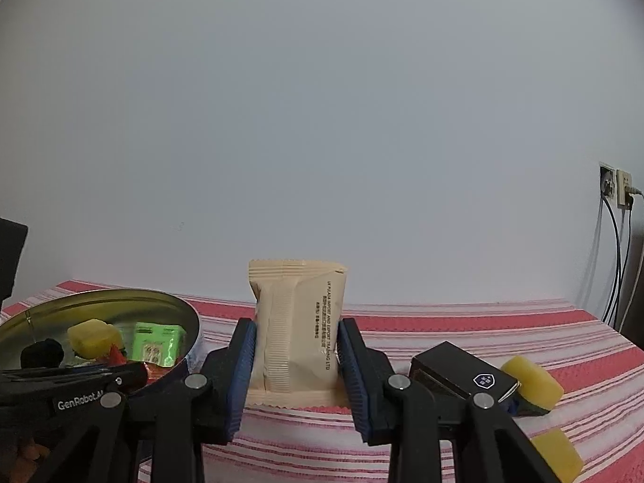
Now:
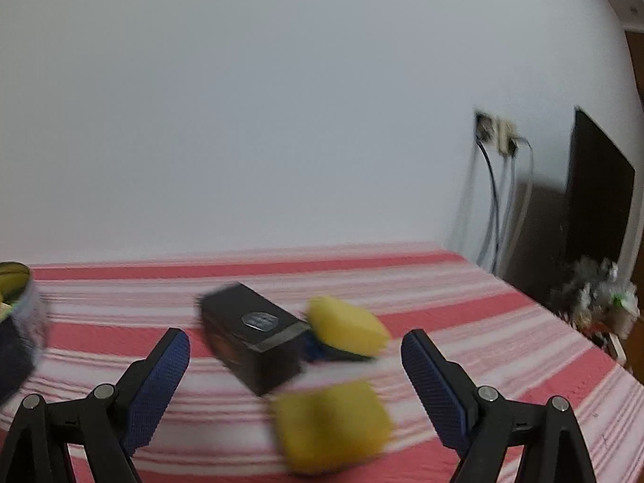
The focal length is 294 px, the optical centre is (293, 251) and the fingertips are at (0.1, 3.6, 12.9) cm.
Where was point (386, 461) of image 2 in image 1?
out of view
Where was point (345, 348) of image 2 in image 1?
[536, 404]
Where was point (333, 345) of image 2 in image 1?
[531, 401]
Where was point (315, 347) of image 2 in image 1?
[514, 403]
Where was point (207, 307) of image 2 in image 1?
[427, 365]
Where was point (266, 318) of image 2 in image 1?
[485, 376]
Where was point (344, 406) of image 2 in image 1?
[548, 452]
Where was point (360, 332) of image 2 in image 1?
[551, 388]
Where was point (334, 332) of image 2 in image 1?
[532, 389]
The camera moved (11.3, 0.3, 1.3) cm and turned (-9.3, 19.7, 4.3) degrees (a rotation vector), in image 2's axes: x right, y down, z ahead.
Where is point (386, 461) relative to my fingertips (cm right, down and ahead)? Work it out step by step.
In image 1: out of view, so can't triangulate
Depth ≈ 16.6 cm
Right of the camera ≈ 6.7 cm
Down from the camera ≈ 15.2 cm
From the fingertips = (right, down, depth) - fingertips = (6.7, 15.2, 16.6) - (0.1, 3.6, 12.9) = (6.6, 11.6, 3.7) cm
Between the fingers? no
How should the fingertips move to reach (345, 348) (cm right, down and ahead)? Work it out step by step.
In image 1: (536, 404)
Lens distortion: too large to triangulate
Depth ≈ 24.3 cm
Right of the camera ≈ 4.5 cm
Down from the camera ≈ 8.4 cm
From the fingertips = (right, down, depth) - fingertips = (4.5, 8.4, 24.3) - (0.1, 3.6, 12.9) = (4.4, 4.8, 11.4) cm
Between the fingers? no
